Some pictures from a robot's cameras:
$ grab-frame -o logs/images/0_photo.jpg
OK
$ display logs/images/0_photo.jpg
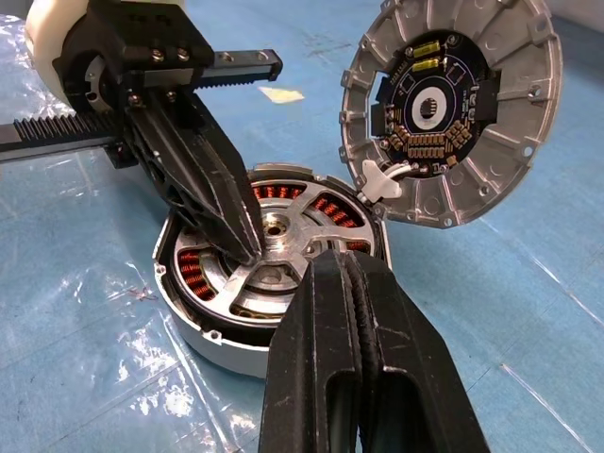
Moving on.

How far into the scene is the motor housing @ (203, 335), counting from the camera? 12.5 cm.
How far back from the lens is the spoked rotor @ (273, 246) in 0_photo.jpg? 13.9 cm.
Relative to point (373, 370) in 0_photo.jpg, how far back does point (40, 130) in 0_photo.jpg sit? 7.2 cm.
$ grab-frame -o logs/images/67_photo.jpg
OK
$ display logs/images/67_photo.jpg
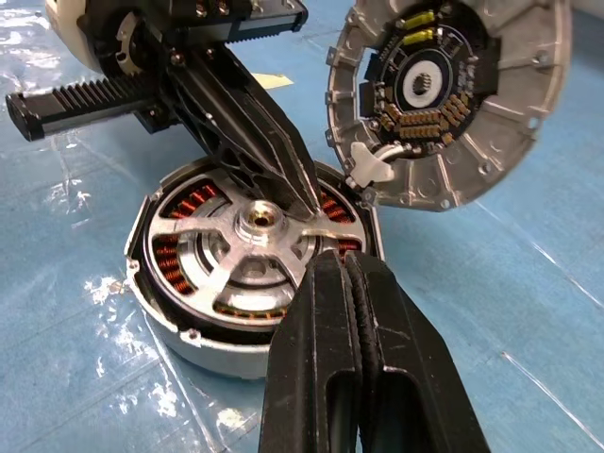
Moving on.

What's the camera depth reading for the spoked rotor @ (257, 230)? 12.9 cm.
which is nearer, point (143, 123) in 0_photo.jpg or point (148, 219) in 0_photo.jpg Point (143, 123) in 0_photo.jpg.
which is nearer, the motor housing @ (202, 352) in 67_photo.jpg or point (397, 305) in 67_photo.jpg Point (397, 305) in 67_photo.jpg.
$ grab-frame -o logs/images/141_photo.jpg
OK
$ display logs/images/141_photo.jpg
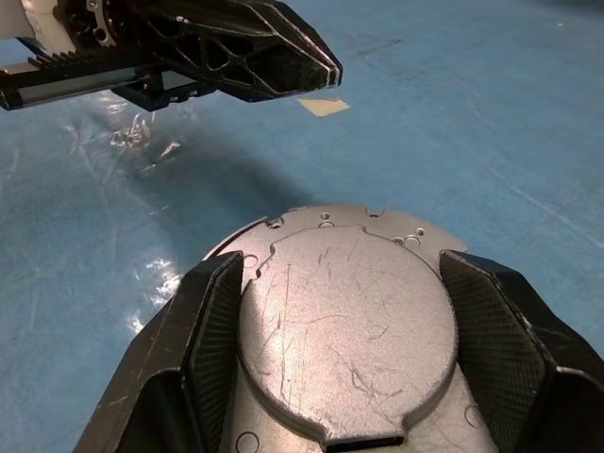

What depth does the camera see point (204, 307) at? 7.2 cm.
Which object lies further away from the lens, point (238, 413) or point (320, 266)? Point (320, 266).
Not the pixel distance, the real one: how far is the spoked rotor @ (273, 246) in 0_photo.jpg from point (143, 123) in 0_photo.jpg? 6.8 cm.
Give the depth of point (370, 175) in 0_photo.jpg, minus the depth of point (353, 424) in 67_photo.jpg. 9.8 cm.
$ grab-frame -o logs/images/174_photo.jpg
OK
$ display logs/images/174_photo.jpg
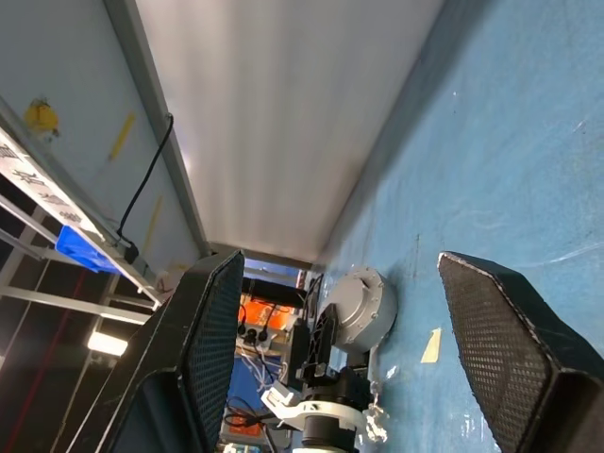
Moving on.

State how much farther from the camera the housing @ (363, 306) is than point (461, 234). 10.5 cm.
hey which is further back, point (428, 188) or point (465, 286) Point (428, 188).
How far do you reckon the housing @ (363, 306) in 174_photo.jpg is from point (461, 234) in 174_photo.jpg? 14.2 cm.
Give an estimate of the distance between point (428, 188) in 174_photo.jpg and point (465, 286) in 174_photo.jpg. 32.0 cm.
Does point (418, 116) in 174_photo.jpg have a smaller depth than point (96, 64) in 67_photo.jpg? No.
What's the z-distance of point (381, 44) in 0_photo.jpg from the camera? 14.7 cm.
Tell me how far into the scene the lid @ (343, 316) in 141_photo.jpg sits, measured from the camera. 8.8 cm.
